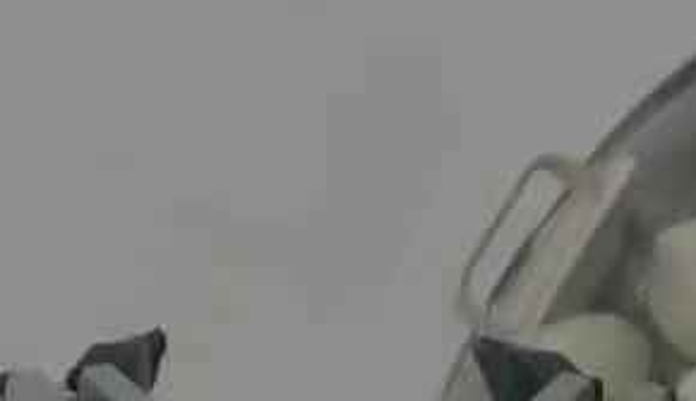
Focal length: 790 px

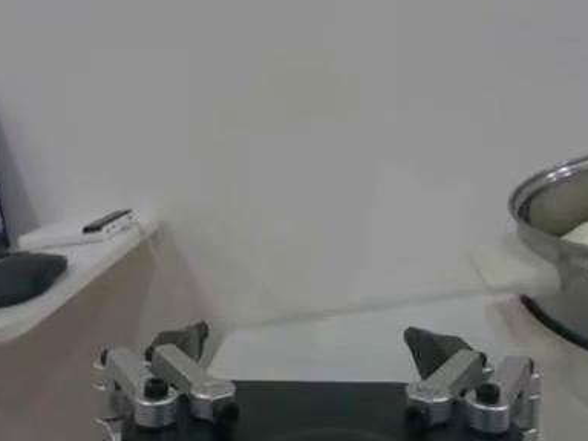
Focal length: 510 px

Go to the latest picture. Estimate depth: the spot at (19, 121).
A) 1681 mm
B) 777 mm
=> B)
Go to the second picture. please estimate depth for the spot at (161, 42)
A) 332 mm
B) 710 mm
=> B)
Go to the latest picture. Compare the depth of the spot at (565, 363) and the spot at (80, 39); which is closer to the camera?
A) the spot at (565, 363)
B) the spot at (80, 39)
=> A)
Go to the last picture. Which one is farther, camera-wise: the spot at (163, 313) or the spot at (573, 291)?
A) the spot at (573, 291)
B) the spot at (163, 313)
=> B)
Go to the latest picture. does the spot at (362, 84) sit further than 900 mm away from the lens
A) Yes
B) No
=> B)
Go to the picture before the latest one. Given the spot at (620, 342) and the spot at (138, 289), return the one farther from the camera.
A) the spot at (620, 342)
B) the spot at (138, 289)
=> B)
